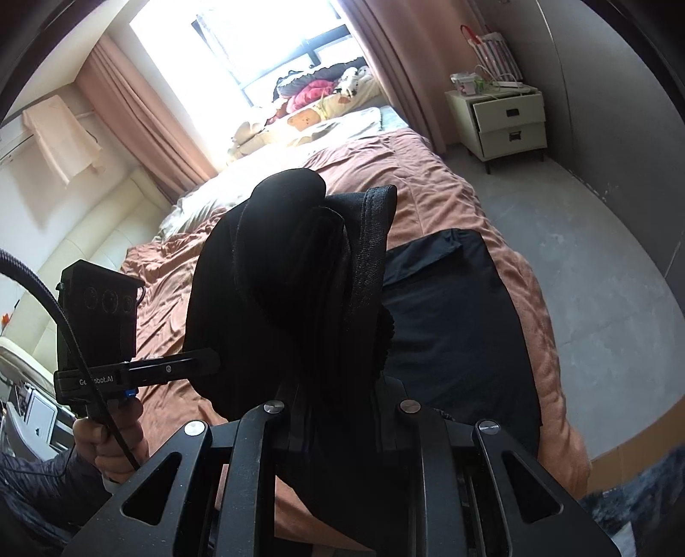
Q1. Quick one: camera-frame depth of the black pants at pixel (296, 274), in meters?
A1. 0.096 meters

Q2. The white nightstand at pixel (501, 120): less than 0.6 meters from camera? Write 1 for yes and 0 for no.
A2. 0

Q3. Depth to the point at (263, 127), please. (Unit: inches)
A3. 57.2 inches

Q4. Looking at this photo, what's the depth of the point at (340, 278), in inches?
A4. 3.9 inches

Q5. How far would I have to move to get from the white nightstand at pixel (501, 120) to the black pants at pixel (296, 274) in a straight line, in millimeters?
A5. 1326 millimeters

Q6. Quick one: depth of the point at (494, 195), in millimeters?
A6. 923 millimeters

